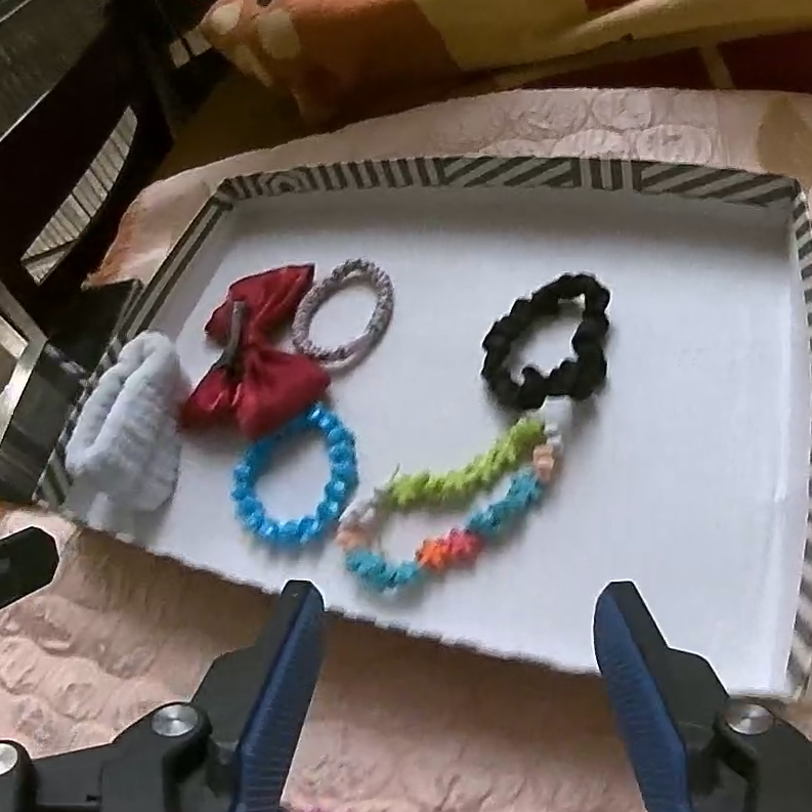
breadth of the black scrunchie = 5.0cm
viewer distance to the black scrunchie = 24.3cm
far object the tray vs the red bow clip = the red bow clip
